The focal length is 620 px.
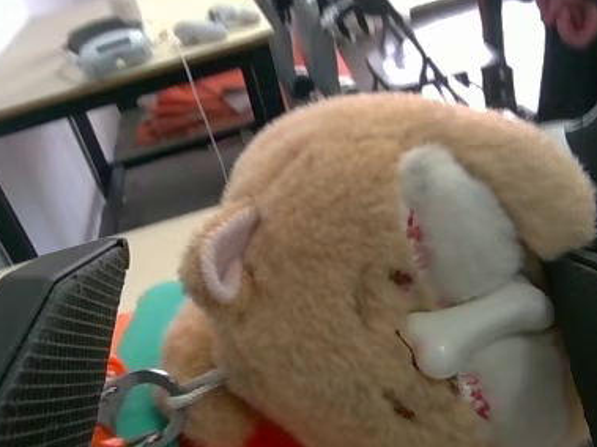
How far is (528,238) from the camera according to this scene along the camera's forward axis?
0.101 m

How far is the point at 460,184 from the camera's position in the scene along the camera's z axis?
0.098 meters

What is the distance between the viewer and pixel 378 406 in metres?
0.104

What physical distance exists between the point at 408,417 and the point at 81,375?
0.175ft

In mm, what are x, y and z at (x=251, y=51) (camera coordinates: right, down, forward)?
(-93, -338, 1216)

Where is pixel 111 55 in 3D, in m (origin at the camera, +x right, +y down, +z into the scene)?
(-0.355, -0.318, 1.171)

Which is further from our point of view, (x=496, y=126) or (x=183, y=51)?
(x=183, y=51)

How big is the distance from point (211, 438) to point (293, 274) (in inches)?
1.88

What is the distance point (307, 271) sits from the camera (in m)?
0.106

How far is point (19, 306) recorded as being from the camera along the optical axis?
0.237 feet

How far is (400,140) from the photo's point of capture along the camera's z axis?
103 mm

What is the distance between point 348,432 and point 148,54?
3.903ft

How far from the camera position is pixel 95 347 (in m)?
0.089

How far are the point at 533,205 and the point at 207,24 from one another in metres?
1.218

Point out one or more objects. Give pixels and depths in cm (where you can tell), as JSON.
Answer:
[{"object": "metal ring", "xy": [144, 411]}, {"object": "toy", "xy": [386, 299], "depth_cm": 10.3}]

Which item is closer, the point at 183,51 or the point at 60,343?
the point at 60,343

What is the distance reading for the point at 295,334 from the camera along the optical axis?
10.7 cm

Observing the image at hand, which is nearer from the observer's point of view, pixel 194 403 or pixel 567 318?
pixel 567 318
